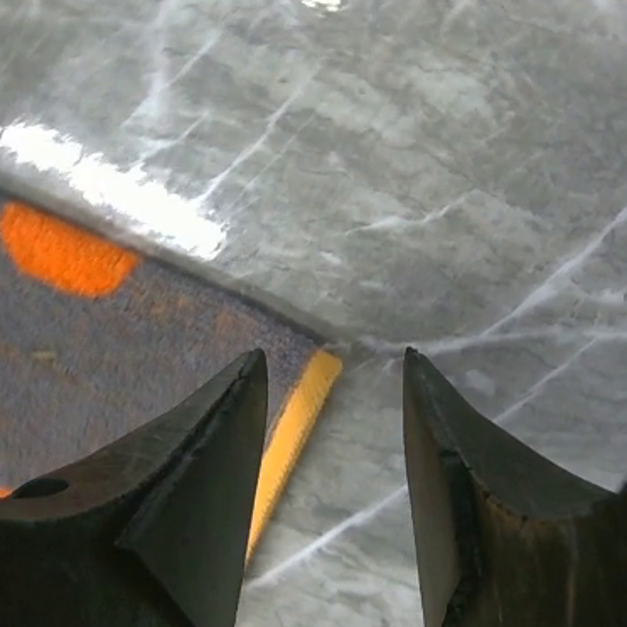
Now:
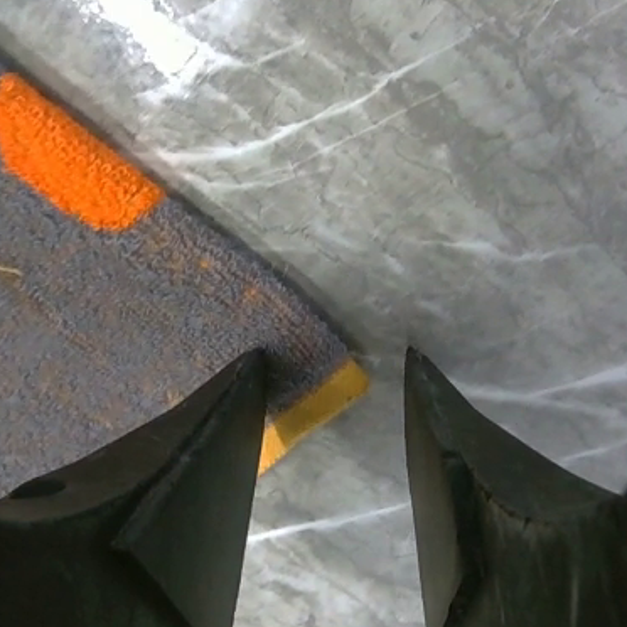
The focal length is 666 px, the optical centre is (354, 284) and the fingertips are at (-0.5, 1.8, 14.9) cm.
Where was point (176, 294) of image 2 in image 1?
[167, 334]
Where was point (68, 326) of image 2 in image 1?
[100, 389]
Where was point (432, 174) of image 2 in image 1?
[333, 177]
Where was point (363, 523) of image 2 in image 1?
[393, 505]
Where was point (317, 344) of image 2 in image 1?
[287, 343]
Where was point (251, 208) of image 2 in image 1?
[211, 249]
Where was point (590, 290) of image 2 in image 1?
[490, 228]
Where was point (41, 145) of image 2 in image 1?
[41, 244]
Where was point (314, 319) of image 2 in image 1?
[279, 326]
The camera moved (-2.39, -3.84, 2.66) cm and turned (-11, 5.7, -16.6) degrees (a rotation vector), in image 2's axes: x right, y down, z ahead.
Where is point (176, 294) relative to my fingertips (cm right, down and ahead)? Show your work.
In image 1: (167, 334)
Lens distortion: small
Without the rotation = (167, 334) rotated by (11, -5.7, 16.6) degrees = (103, 139)
Shift in y = 139 - 294 = -155 px
Pixels from centre = 139 - 284 = -145 px
Depth = (focal length * move down - pixels from centre * move ahead) / shift = (666 * (-3.84) - (-145) * 2.66) / (-155) = (-2557.44 - (-385.7)) / (-155) = -2171.74 / (-155) = 14.0 cm
Right of the camera = (x - centre x) * depth / focal length = (176 - 354) * 14.0 / 666 = -3.7 cm
Down from the camera = (y - centre y) * depth / focal length = (294 - 284) * 14.0 / 666 = 0.2 cm
From the fingertips = (right, down, depth) - fingertips = (-3.7, 0.2, 14.0) - (-0.5, 1.8, 14.9) = (-3.2, -1.6, -0.9) cm
Is that point where the fingertips would close? maybe
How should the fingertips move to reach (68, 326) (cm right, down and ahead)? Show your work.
In image 1: (100, 389)
Lens distortion: small
Without the rotation = (100, 389) rotated by (11, -5.7, 16.6) degrees = (20, 174)
Shift in y = 174 - 326 = -152 px
Pixels from centre = 174 - 284 = -110 px
Depth = (focal length * move down - pixels from centre * move ahead) / shift = (666 * (-3.84) - (-110) * 2.66) / (-152) = (-2557.44 - (-292.6)) / (-152) = -2264.84 / (-152) = 14.9 cm
Right of the camera = (x - centre x) * depth / focal length = (68 - 354) * 14.9 / 666 = -6.4 cm
Down from the camera = (y - centre y) * depth / focal length = (326 - 284) * 14.9 / 666 = 0.9 cm
From the fingertips = (right, down, depth) - fingertips = (-6.4, 0.9, 14.9) - (-0.5, 1.8, 14.9) = (-5.9, -0.9, 0.0) cm
Is that point where the fingertips would close? no
